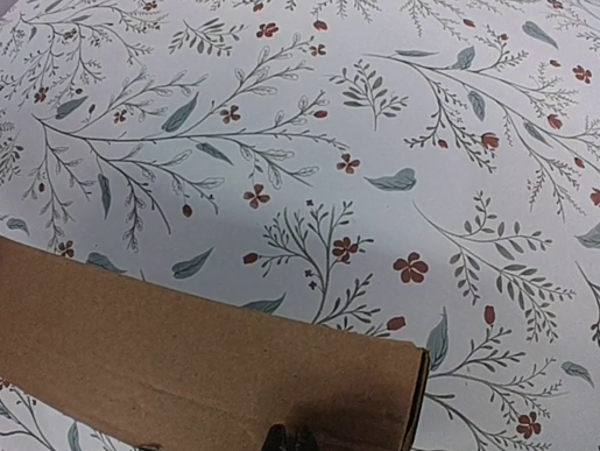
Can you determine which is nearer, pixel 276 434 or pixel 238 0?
pixel 276 434

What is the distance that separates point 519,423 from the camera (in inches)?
6.39

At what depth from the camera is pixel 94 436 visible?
0.19 metres

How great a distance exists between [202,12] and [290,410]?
306mm

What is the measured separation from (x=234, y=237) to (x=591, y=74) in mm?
278

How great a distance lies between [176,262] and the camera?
216 millimetres

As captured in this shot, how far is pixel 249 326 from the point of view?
0.11 metres

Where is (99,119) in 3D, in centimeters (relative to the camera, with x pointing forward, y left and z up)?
(26.4, 14.9, 8.0)

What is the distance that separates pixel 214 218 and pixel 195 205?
0.02 meters

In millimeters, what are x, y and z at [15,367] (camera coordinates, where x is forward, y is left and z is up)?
(105, 97, -48)

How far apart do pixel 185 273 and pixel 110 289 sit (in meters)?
0.10

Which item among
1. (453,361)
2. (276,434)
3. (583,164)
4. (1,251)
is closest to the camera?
(276,434)

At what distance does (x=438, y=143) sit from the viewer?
8.66 inches

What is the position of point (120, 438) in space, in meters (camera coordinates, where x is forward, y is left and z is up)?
(0.097, 0.053, -0.063)

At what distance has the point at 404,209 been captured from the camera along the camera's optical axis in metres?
0.21

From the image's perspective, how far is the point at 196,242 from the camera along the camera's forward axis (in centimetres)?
21.9

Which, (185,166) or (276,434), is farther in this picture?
(185,166)

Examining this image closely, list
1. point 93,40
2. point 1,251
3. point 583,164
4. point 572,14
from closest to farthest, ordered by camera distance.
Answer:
point 1,251 < point 583,164 < point 572,14 < point 93,40

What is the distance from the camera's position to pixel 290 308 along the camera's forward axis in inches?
7.84

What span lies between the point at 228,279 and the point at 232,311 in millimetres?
102

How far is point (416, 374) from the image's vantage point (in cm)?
9.7

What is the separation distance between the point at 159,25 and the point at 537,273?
0.33 m

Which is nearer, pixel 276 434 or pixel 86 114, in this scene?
pixel 276 434
